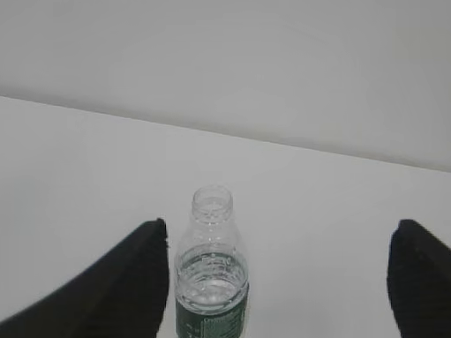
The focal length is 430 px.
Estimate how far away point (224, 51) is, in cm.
60.9
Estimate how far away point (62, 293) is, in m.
0.080
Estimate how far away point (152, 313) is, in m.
0.102
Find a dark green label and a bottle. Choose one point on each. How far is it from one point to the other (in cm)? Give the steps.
Dark green label: at (206, 334), depth: about 35.2 cm
Bottle: at (211, 265), depth: about 33.5 cm
Difference across the image: about 6.1 cm
Depth difference = 35.2 - 33.5 = 1.7 cm
Distance = sqrt(difference across the image^2 + depth difference^2) = sqrt(6.1^2 + 1.7^2) = 6.3 cm
